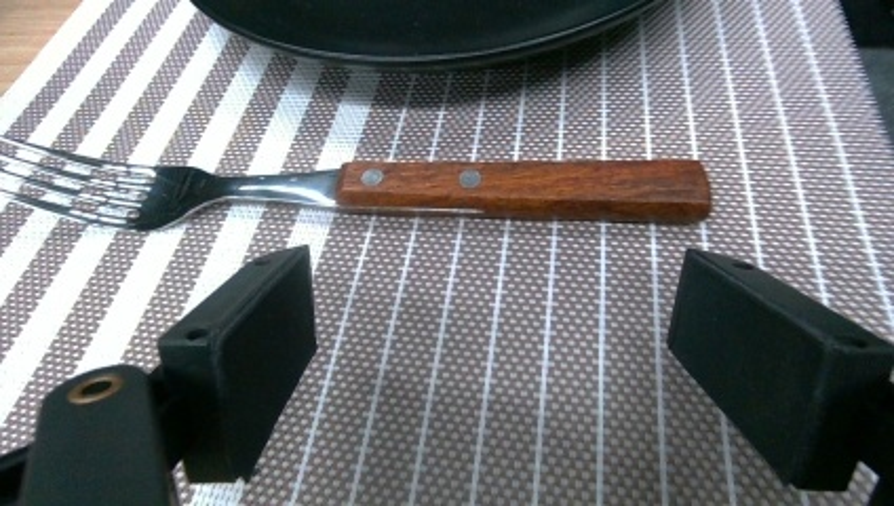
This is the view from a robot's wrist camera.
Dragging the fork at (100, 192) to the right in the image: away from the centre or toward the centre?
Toward the centre.
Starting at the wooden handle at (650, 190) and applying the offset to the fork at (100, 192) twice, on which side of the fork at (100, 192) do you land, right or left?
Left.
